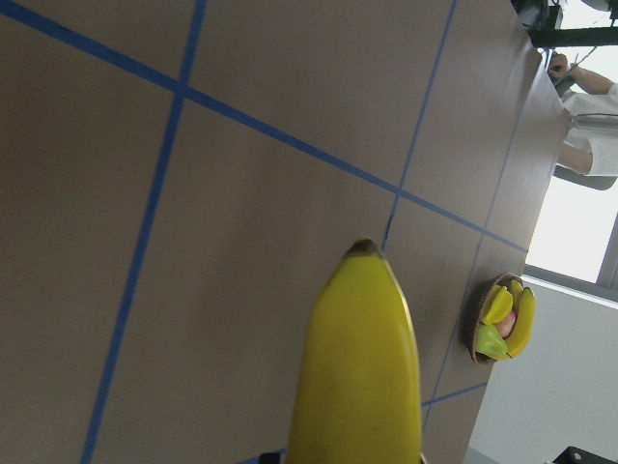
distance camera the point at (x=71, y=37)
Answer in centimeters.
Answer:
That's 31.2 centimeters.
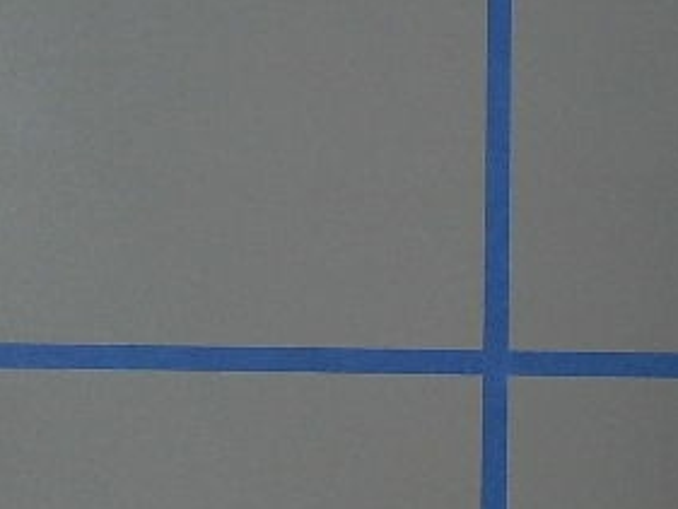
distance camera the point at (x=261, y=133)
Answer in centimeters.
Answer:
That's 47.6 centimeters.
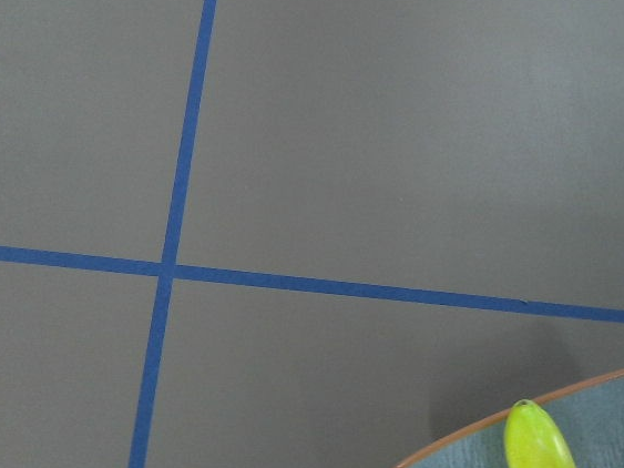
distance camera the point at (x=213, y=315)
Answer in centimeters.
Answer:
That's 36.5 centimeters.
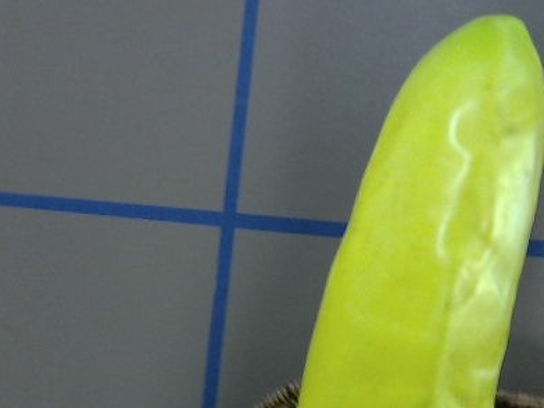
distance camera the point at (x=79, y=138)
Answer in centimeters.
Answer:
That's 48.1 centimeters.
